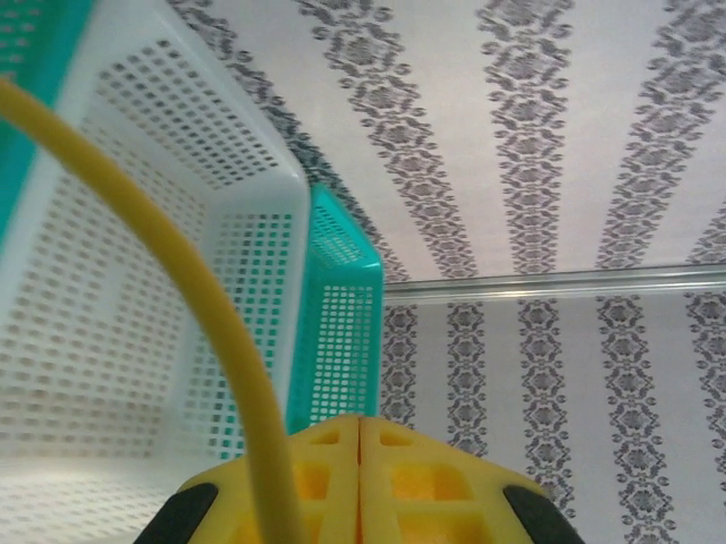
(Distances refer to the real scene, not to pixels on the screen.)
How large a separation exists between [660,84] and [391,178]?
29.5cm

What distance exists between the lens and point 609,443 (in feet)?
2.361

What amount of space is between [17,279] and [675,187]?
666 mm

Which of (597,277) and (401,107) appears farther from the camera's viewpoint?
(597,277)

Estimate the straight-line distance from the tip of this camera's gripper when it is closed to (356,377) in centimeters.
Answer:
58.2

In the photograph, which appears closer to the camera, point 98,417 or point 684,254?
point 98,417

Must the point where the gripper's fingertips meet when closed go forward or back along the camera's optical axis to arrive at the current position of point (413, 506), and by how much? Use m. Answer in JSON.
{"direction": "back", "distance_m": 0.034}

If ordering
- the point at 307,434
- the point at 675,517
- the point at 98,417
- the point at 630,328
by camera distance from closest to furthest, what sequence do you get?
the point at 307,434, the point at 98,417, the point at 675,517, the point at 630,328

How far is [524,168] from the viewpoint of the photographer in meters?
0.539

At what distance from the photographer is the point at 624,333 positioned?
766 mm

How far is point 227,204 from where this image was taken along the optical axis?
48.3cm

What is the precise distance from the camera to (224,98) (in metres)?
0.374

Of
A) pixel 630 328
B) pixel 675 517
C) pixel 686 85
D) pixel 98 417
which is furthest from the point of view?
pixel 630 328

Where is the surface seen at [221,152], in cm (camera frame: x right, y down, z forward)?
(-12.9, -11.9, 43.0)

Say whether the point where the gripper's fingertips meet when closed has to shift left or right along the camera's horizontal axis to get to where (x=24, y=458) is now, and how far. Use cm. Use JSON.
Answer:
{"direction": "left", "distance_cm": 22.2}

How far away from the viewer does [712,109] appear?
1.411 ft

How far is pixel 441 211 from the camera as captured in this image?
0.647m

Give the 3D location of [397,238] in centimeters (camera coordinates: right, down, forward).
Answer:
(7.0, -6.2, 74.2)

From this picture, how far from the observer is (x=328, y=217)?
0.578 meters

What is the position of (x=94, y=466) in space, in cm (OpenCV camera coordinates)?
(-20.2, 14.8, 34.2)

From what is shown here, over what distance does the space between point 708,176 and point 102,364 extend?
2.205 ft

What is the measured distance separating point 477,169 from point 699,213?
326 millimetres

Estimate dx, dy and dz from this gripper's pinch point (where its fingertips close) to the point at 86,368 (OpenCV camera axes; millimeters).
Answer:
(-206, 37, 245)

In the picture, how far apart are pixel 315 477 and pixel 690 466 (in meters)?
0.832

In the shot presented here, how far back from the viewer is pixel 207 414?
0.411m

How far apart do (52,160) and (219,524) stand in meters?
0.233

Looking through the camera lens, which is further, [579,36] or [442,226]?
[442,226]
